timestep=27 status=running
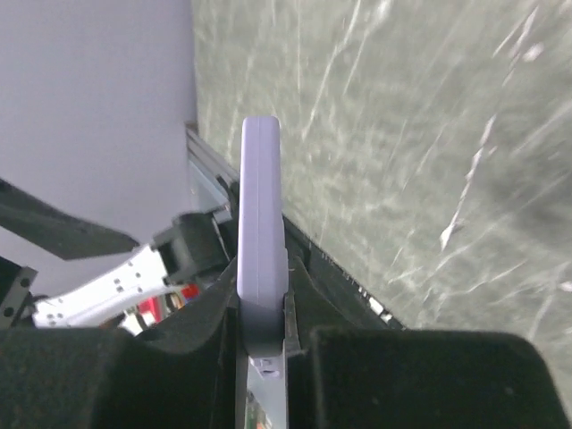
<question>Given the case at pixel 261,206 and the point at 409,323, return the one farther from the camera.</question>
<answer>the point at 409,323</answer>
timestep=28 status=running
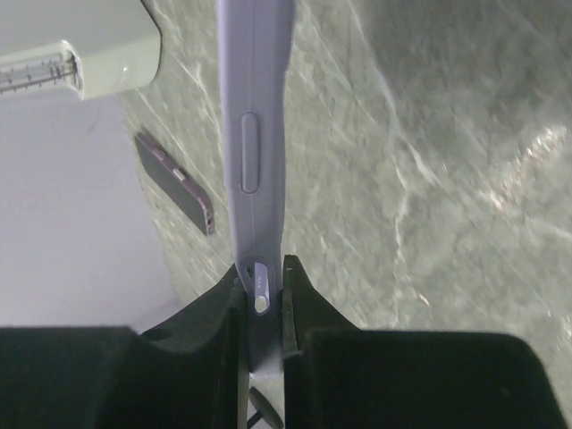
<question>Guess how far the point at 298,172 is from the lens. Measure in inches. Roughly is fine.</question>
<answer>10 inches</answer>
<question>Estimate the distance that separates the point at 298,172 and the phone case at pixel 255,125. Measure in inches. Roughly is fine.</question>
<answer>7 inches</answer>
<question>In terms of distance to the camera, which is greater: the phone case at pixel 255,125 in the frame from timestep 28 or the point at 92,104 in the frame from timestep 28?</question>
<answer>the point at 92,104 in the frame from timestep 28</answer>
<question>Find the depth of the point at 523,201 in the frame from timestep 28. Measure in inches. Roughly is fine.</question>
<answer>6 inches</answer>
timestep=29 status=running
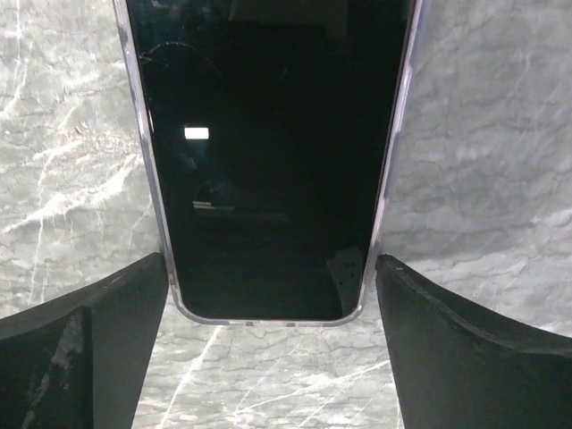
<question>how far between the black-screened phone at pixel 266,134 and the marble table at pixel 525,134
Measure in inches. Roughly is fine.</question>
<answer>3 inches</answer>
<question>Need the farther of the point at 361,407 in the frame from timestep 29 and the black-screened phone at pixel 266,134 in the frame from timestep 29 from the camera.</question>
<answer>the point at 361,407 in the frame from timestep 29</answer>
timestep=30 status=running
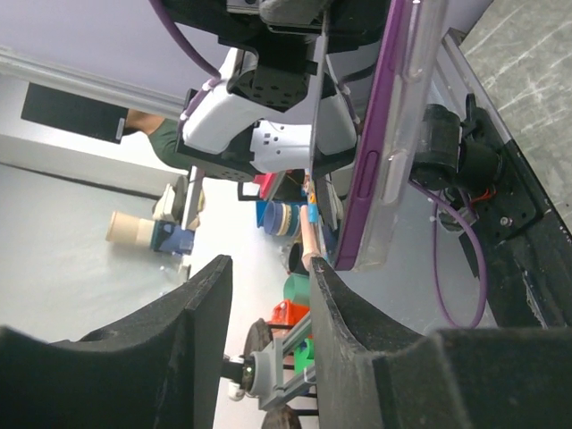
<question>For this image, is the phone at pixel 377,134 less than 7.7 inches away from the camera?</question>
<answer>yes</answer>
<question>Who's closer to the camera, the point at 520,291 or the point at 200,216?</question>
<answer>the point at 520,291</answer>
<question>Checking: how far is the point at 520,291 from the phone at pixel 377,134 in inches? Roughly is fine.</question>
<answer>16 inches</answer>
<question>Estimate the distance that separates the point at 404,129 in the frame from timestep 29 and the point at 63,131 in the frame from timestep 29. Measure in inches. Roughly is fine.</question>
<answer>4 inches</answer>
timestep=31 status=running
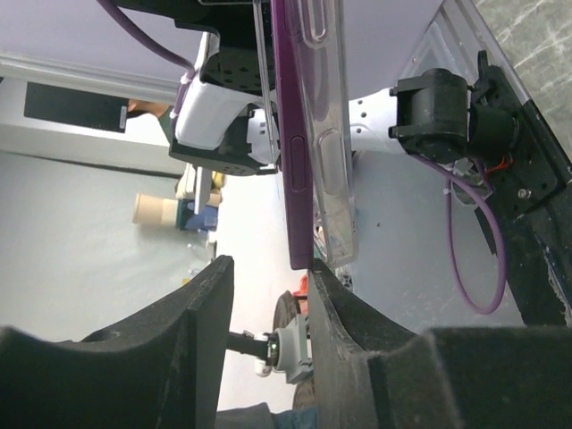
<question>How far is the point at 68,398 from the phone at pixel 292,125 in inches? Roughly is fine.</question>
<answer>3 inches</answer>
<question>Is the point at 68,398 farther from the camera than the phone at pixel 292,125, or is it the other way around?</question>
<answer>the phone at pixel 292,125</answer>
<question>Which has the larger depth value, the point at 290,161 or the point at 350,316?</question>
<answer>the point at 290,161</answer>
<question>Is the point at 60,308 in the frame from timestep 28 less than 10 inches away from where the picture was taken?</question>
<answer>no</answer>
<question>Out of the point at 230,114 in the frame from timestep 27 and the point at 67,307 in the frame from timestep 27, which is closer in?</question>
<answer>the point at 67,307 in the frame from timestep 27</answer>
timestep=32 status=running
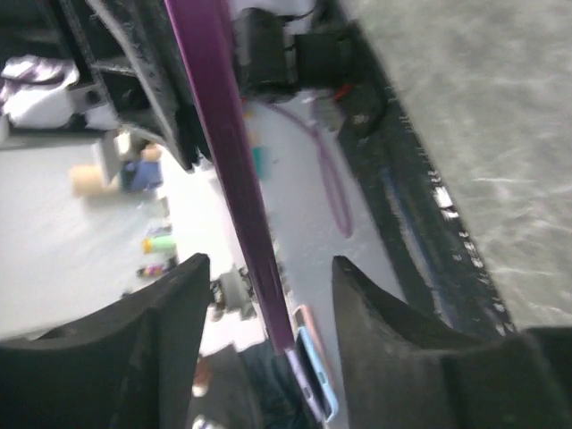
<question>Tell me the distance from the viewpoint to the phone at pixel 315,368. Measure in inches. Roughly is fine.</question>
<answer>26 inches</answer>
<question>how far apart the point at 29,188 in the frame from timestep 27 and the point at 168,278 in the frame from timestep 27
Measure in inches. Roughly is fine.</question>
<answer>14 inches</answer>
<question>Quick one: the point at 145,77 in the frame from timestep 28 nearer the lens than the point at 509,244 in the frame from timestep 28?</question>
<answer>no</answer>
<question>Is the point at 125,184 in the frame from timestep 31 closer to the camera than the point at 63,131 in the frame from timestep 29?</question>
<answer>no</answer>
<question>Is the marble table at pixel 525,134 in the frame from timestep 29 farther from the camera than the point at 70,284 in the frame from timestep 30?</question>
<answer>no</answer>
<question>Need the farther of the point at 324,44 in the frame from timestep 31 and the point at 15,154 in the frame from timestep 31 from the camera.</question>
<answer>the point at 15,154 in the frame from timestep 31</answer>
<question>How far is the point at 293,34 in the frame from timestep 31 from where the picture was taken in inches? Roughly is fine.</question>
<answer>4 inches</answer>
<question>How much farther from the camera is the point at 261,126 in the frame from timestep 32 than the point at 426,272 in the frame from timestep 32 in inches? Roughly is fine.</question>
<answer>17 inches</answer>
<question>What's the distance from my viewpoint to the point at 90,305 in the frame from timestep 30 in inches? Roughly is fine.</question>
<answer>104 inches</answer>
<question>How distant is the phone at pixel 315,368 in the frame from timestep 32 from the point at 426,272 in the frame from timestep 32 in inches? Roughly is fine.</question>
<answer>14 inches</answer>
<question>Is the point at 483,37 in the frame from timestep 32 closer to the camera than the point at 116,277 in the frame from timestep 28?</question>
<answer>yes</answer>
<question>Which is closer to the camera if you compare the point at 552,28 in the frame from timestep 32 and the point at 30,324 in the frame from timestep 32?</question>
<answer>the point at 552,28 in the frame from timestep 32</answer>
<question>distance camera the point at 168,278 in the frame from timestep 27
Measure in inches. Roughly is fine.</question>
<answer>18 inches</answer>
